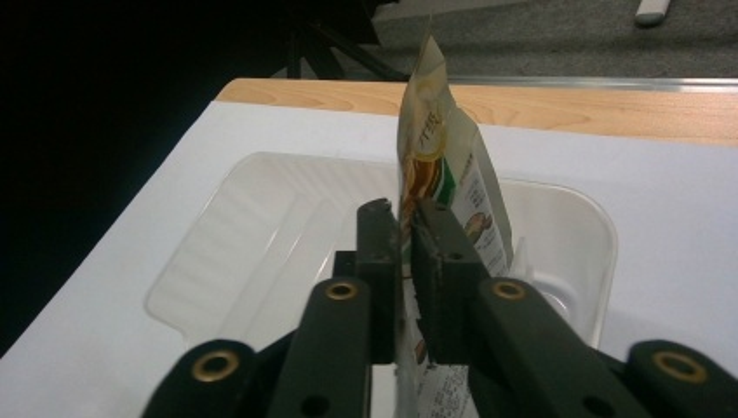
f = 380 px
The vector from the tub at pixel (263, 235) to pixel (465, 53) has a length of 1272 millimetres.
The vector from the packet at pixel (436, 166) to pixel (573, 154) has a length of 191 millimetres.
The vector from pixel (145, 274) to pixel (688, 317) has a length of 452 millimetres.
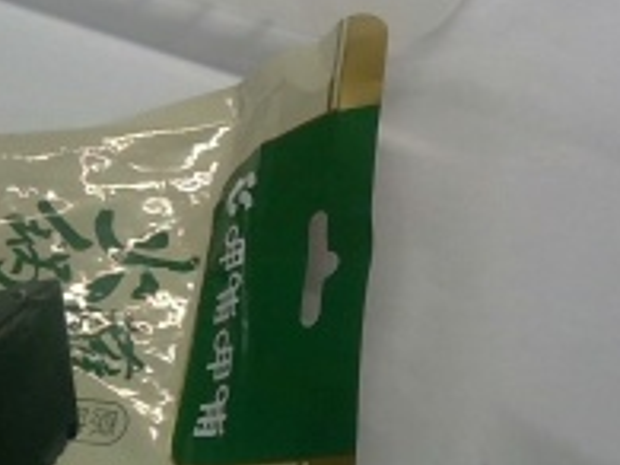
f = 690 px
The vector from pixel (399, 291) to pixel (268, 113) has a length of 54 millimetres.
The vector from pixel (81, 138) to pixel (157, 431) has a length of 84 millimetres.
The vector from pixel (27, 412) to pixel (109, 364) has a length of 78 millimetres.
